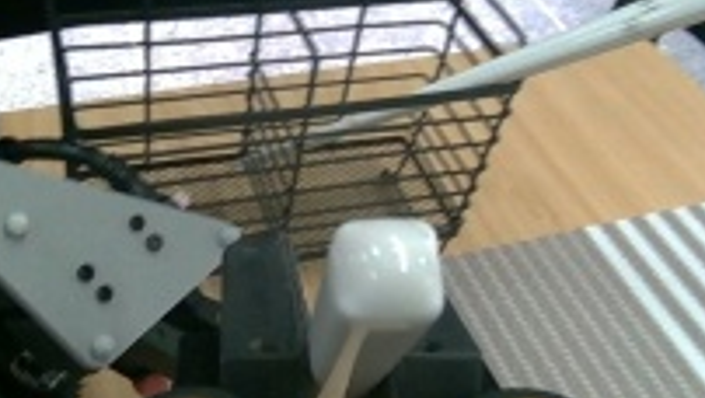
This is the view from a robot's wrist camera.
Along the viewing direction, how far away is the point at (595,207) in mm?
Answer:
500
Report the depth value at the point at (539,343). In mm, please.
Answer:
415
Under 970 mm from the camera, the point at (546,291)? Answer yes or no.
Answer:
Yes.
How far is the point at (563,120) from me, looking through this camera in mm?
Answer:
561
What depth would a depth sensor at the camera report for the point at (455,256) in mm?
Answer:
449
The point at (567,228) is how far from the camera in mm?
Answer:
484
